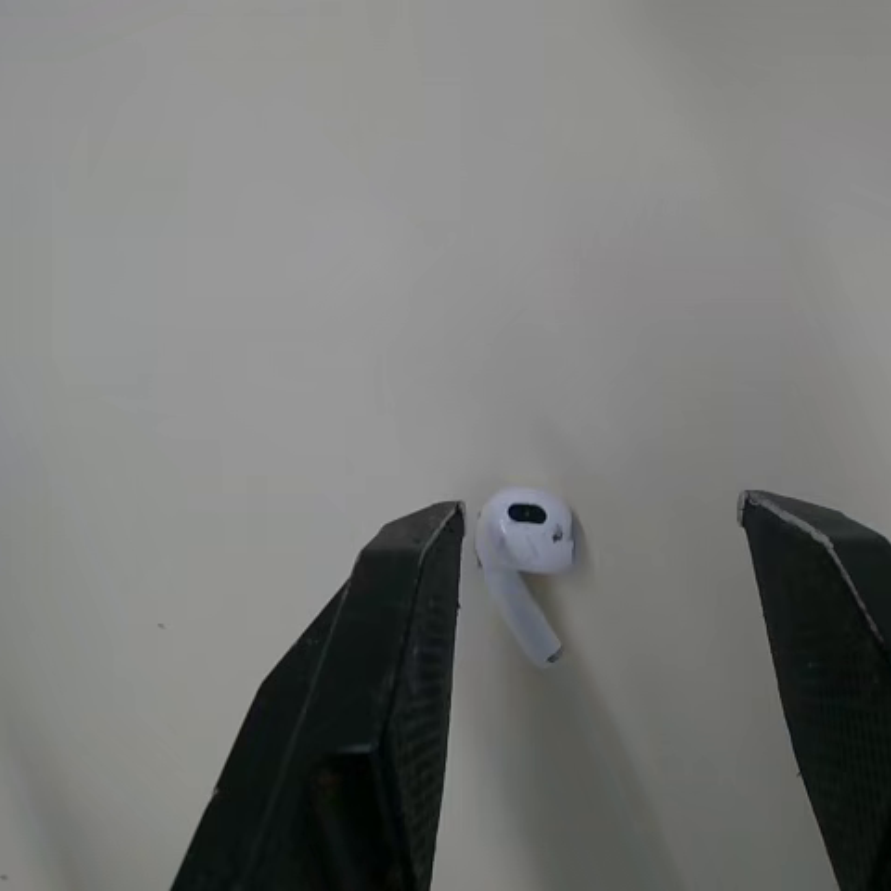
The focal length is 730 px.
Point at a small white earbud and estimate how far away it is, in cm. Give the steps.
Position in the image: (520, 541)
Opposite edges: (511, 630), (534, 489)
Size in pixels = sqrt((534 - 511)^2 + (630 - 489)^2) = 143 px
True size ≈ 2.3 cm
Distance from the camera = focal length * true size / size in pixels = 730 * 2.3 / 143 = 11.7 cm
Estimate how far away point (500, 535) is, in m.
0.118
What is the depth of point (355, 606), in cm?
7.1
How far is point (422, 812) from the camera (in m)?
0.069
